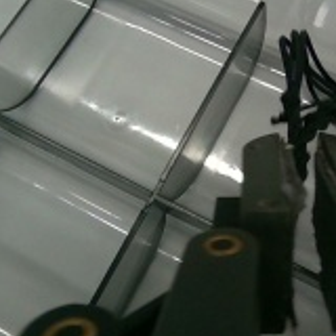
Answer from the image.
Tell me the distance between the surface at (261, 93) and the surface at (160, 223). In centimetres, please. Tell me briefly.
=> The distance of the surface at (261, 93) from the surface at (160, 223) is about 4.9 centimetres.
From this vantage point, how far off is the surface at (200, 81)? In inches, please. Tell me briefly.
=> From the lens, the surface at (200, 81) is about 5.6 inches away.
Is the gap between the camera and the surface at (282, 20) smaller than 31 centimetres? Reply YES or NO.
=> YES
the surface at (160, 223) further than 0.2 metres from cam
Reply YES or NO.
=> NO
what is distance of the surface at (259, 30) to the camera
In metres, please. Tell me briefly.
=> The distance from the camera to the surface at (259, 30) is 0.126 metres.
